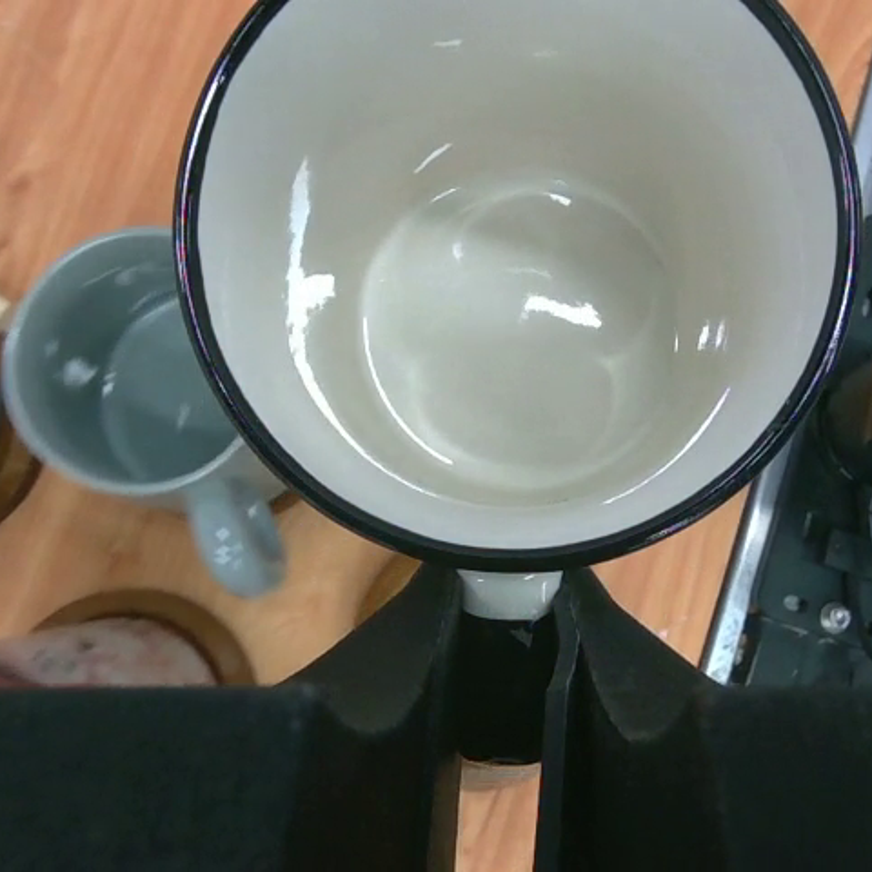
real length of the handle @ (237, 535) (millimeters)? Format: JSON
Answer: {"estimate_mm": 41}
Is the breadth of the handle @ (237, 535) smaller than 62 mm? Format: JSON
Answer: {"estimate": true}
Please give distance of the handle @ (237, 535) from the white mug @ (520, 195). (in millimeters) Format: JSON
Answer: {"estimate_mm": 182}
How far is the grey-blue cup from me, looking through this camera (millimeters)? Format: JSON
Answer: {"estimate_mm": 328}
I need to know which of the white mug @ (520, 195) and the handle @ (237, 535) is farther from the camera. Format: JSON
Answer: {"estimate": "handle"}
